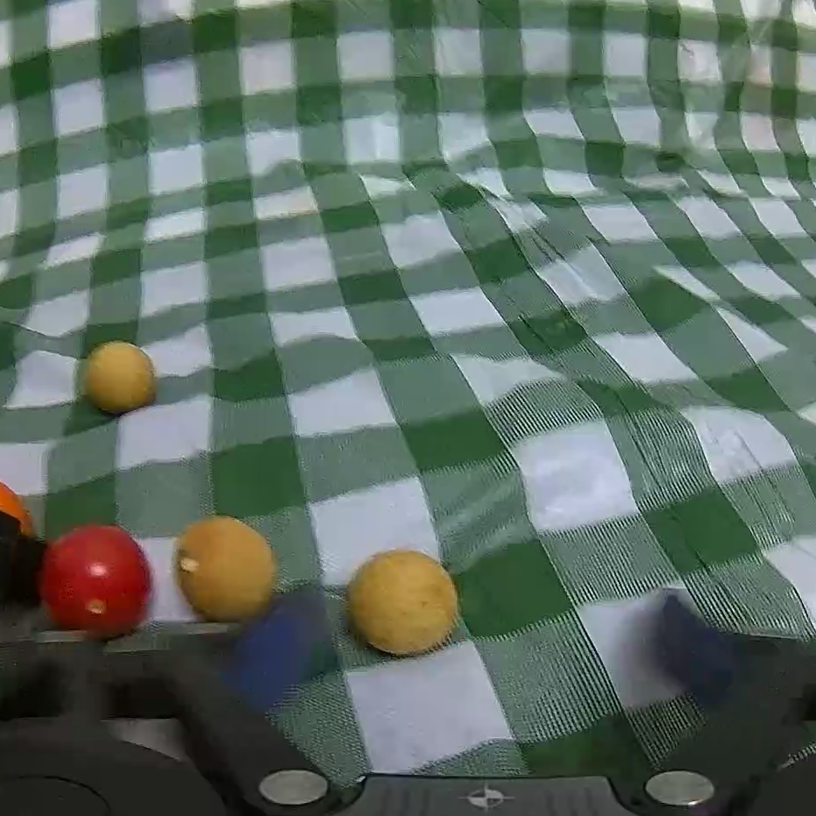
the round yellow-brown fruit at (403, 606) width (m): 0.025
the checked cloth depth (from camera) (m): 0.323
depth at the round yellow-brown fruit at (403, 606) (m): 0.144
